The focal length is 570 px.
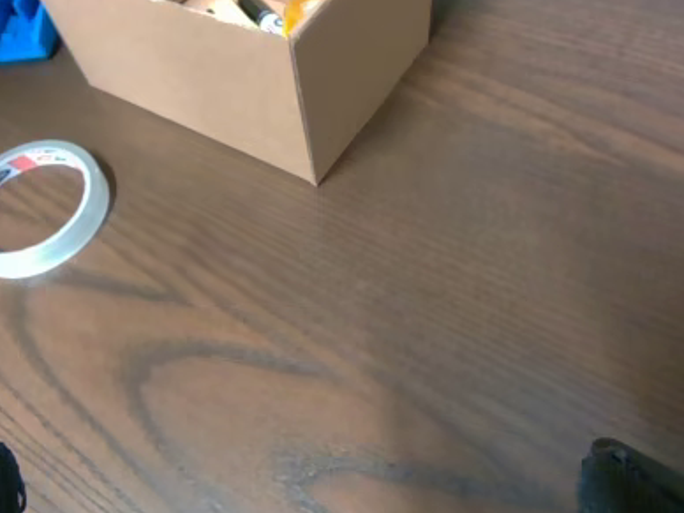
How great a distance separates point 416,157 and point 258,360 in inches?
5.77

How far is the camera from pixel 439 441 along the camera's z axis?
0.248 metres

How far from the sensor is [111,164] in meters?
0.347

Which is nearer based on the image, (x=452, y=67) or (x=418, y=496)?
(x=418, y=496)

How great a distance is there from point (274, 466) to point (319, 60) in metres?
0.182

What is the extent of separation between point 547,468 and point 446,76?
0.770 feet

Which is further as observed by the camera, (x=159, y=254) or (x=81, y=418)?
(x=159, y=254)

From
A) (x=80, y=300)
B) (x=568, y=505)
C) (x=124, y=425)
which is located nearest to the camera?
(x=568, y=505)

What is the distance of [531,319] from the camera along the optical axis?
0.275 meters

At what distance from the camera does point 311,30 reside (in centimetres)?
24.3

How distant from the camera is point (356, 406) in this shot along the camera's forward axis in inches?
10.19

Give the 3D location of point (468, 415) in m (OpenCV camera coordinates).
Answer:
(0.055, 0.070, 0.254)

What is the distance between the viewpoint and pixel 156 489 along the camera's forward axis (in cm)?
24.4

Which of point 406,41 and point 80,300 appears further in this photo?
point 406,41

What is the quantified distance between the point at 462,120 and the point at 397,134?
3.9 centimetres

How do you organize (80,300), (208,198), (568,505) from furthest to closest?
(208,198), (80,300), (568,505)

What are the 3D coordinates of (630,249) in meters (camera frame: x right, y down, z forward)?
(0.140, -0.003, 0.291)

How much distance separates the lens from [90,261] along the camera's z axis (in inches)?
12.20

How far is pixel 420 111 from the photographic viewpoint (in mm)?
350

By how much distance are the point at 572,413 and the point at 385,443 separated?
81mm

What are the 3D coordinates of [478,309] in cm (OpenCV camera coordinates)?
(6.5, 2.6, 28.0)

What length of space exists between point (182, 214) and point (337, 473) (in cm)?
16.8

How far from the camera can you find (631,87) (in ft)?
1.138
